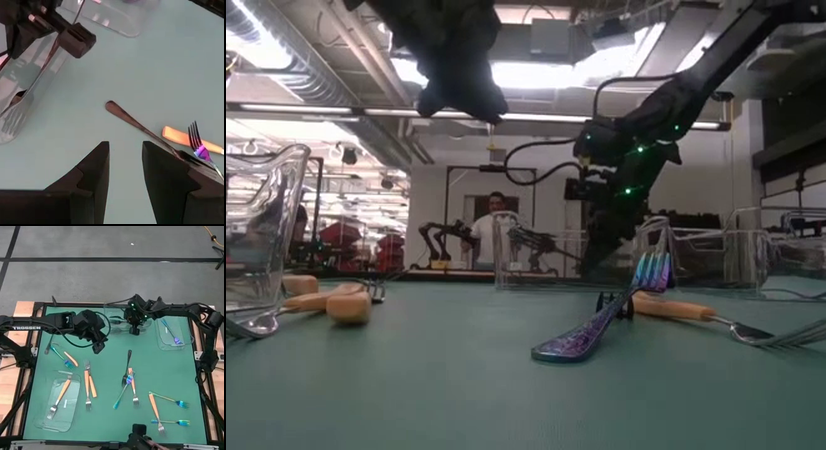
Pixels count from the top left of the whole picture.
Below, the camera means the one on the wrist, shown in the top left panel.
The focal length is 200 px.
(1) The black utensil near (x=145, y=127) on the left side of the tool? (Y/N)
Solution: N
(2) How far forward, along the gripper's axis, is the black utensil near (x=145, y=127) from the tips of the jaws (centimetres)?
Solution: ~21.5 centimetres
